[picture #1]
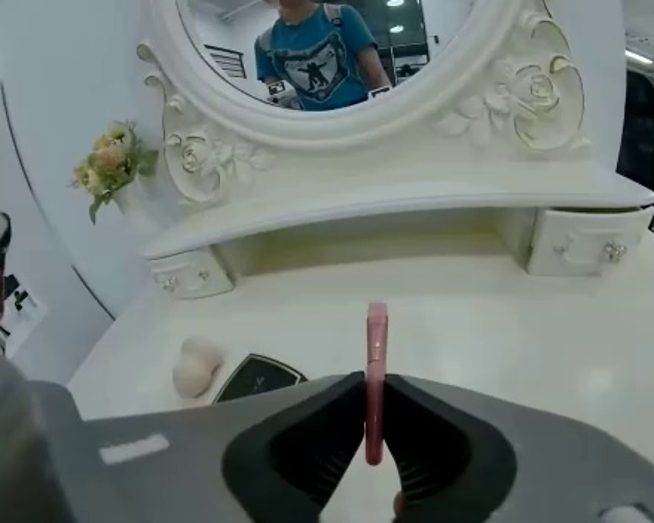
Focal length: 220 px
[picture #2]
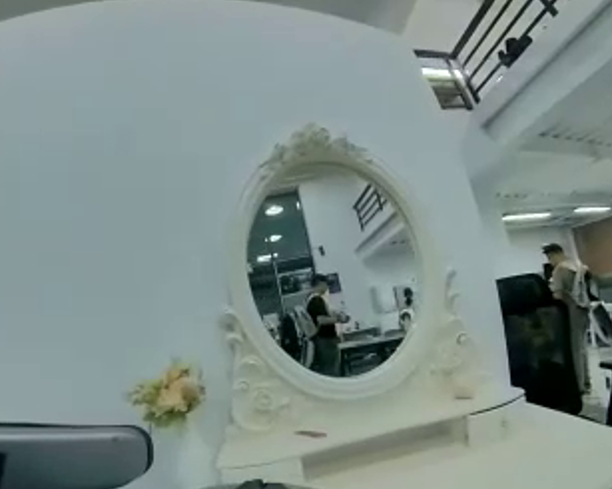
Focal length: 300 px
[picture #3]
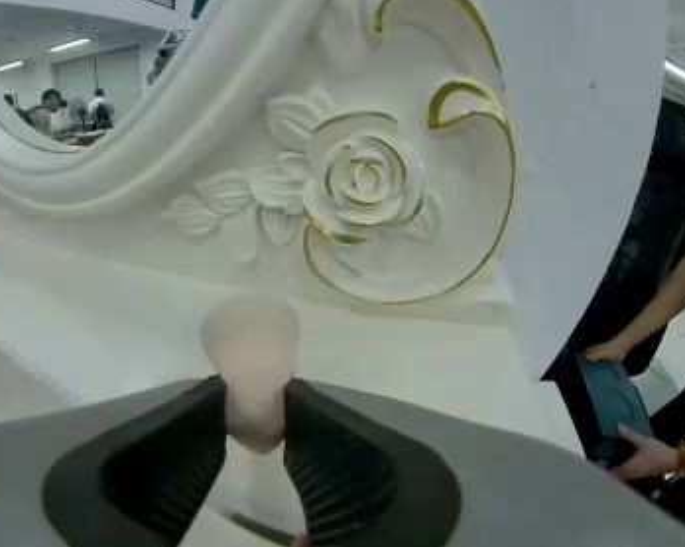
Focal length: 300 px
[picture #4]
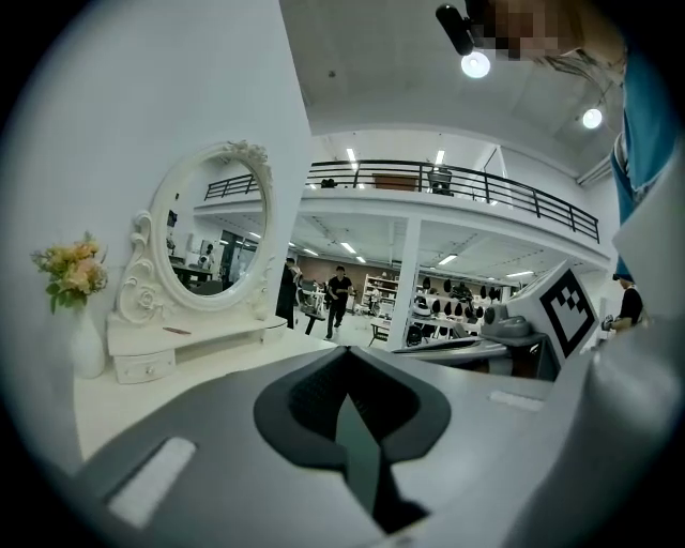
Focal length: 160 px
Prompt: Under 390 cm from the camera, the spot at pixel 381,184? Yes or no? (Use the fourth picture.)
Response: Yes

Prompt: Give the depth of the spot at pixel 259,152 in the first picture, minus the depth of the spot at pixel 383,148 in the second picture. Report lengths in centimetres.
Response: -55.3

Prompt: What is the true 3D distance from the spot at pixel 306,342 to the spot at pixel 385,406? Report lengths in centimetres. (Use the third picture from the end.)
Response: 25.7

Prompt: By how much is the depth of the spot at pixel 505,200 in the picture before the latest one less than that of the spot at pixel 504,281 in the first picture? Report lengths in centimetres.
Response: 3.3

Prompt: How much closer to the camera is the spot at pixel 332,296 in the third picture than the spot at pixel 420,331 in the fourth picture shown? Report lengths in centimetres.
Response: 229.9

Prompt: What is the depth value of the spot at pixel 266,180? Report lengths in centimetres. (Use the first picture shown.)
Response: 34.6

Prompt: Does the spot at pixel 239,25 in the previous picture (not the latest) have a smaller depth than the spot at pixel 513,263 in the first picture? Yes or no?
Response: Yes

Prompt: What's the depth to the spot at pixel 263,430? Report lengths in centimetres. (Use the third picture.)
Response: 10.3

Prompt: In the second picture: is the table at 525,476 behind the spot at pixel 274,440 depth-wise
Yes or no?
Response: No

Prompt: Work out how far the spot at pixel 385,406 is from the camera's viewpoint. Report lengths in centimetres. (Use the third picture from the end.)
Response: 66.4

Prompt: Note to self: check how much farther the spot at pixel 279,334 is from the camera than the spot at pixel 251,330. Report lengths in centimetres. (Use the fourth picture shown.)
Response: 14.7

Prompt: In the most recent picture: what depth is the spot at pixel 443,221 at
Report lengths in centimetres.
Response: 232.8

